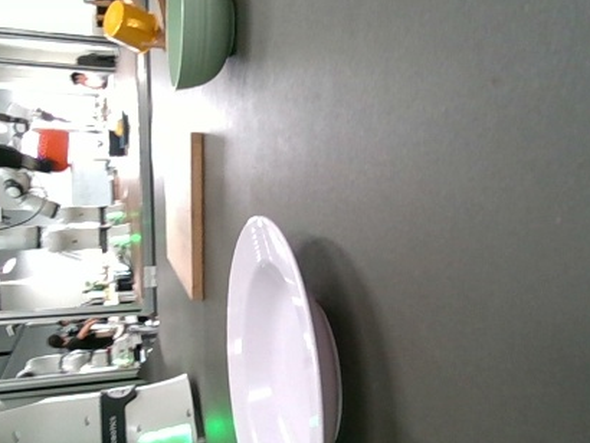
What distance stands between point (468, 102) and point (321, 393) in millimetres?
146

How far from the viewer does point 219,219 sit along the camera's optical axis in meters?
0.67

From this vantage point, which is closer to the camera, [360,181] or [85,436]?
[360,181]

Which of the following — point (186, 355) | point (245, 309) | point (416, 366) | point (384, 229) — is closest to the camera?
point (416, 366)

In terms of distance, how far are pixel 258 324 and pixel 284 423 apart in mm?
78

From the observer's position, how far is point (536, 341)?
17.9cm

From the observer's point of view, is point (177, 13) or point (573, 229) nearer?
point (573, 229)

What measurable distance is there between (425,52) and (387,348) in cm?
14.0

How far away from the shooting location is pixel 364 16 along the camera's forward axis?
0.30 m

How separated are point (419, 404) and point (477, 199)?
0.325ft

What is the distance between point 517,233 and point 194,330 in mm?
722

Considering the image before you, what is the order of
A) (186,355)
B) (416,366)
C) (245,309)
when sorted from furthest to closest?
1. (186,355)
2. (245,309)
3. (416,366)

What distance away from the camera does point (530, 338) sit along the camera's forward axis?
7.17 inches

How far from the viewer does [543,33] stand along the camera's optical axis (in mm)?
180

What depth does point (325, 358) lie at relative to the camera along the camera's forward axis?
31.5 centimetres

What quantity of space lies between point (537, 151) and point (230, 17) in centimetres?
45.0

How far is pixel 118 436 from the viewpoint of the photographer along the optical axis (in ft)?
2.71

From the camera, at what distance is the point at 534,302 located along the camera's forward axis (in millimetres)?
181

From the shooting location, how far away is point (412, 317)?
0.832 ft

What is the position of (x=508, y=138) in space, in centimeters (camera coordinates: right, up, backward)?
(7.4, 2.9, -19.4)

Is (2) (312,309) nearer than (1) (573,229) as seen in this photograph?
No

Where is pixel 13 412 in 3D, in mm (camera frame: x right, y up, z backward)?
(-417, -282, -810)

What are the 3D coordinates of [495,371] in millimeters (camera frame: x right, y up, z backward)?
(74, -55, -197)
